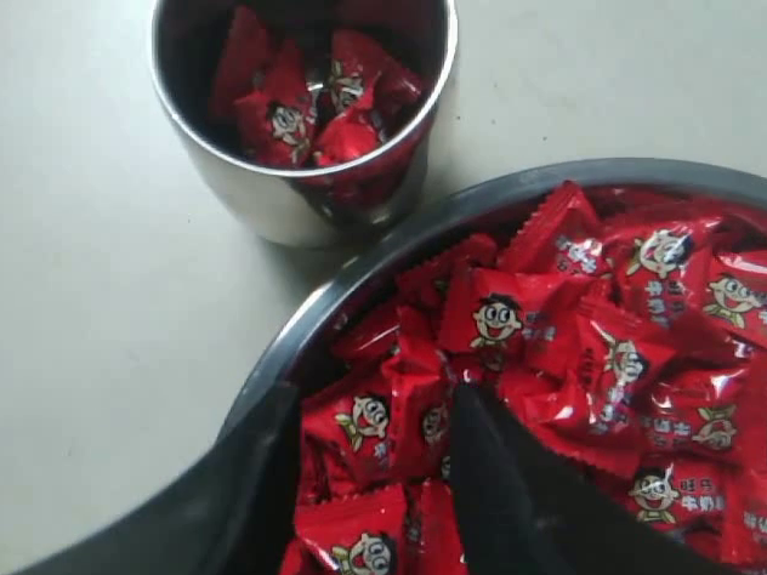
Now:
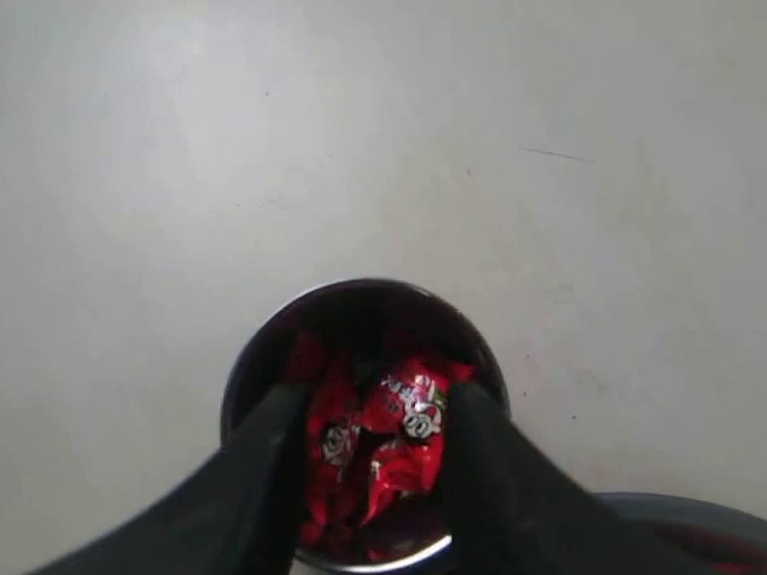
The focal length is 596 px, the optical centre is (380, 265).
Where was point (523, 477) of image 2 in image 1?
on the gripper
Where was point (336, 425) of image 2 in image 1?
[285, 108]
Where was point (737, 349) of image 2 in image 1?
[708, 59]
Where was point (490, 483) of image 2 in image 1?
on the gripper
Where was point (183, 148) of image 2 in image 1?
out of view
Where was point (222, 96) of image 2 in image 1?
out of view
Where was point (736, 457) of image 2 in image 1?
[709, 161]
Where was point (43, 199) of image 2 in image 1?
out of view
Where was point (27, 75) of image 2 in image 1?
out of view
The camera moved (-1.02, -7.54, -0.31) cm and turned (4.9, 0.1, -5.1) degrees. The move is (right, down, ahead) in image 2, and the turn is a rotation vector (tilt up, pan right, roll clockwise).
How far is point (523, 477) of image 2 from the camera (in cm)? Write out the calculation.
Match in image 1: it moves with the camera, so can't triangulate
Depth ≈ 8.1 cm
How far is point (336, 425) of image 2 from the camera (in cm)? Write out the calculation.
Match in image 1: (285, 108)
Lens distortion: small
With the camera's turn undone = (285, 108) rotated by (-4.9, -0.1, 5.1) degrees = (298, 154)
Shift in y = 154 - 425 = -271 px
Pixels from centre = 154 - 265 = -111 px
Depth = (focal length * move down - pixels from centre * move ahead) / shift = (596 * (-7.54) - (-111) * (-0.31)) / (-271) = (-4493.84 - 34.41) / (-271) = -4528.25 / (-271) = 16.7 cm
